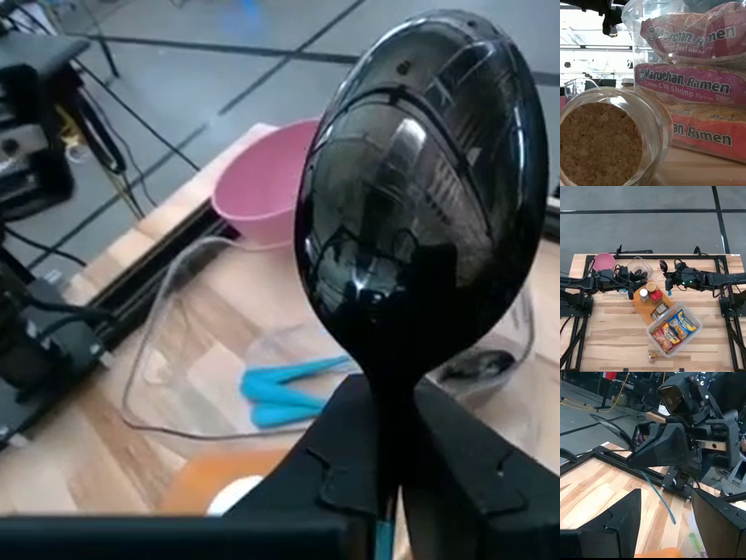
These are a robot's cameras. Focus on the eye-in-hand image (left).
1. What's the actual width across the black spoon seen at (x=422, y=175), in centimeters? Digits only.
3.9
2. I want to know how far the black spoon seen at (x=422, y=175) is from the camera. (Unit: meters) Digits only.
0.086
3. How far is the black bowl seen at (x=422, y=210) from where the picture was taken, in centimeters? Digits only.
8.6
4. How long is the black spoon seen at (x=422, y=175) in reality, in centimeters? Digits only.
6.2
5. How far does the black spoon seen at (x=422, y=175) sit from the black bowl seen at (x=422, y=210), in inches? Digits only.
0.2
